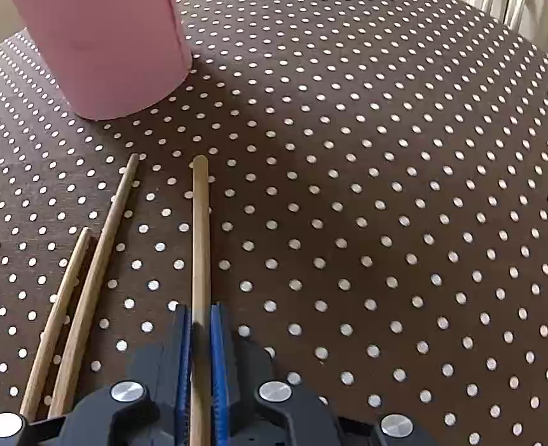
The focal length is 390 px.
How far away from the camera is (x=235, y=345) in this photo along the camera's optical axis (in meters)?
0.10

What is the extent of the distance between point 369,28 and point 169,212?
6.93 inches

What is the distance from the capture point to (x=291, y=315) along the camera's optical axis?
0.13 metres

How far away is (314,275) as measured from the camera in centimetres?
14.0

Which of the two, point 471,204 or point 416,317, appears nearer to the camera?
point 416,317

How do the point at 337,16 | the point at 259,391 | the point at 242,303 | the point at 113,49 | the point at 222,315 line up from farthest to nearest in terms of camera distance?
the point at 337,16 → the point at 113,49 → the point at 242,303 → the point at 222,315 → the point at 259,391

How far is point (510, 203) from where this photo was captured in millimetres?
150

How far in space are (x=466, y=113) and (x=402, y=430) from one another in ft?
0.54

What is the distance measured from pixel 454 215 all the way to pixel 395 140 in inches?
1.78

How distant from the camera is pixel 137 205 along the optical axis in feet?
0.54

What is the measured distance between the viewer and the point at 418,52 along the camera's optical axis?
0.689 feet

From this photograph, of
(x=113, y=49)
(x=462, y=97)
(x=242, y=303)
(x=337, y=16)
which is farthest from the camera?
(x=337, y=16)

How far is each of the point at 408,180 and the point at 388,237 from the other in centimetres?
3.0

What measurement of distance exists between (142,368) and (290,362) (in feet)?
0.17

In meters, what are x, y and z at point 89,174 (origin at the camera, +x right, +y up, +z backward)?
(-0.090, 0.024, -0.177)

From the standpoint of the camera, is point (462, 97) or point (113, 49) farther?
point (462, 97)

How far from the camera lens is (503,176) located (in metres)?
0.16

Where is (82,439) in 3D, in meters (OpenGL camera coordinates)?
(-0.033, -0.041, -0.058)

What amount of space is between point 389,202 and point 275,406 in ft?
0.34

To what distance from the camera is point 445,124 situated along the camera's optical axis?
0.580 ft

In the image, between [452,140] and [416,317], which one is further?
[452,140]

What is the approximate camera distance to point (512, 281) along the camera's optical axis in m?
0.13

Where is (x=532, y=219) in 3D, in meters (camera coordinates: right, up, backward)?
(0.114, 0.001, -0.145)
